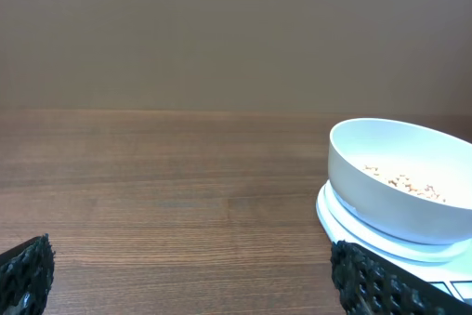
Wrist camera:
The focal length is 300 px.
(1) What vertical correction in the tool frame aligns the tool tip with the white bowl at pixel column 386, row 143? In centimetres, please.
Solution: You'd move 8.8 cm down.
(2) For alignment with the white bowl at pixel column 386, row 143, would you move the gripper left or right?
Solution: I'm going with right.
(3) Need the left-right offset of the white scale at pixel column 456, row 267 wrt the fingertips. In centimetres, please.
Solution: Maybe 24.1 cm to the right.
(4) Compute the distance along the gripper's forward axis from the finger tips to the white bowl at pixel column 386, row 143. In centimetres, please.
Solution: 27.1 cm forward.
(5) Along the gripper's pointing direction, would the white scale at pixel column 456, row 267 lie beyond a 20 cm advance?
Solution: no
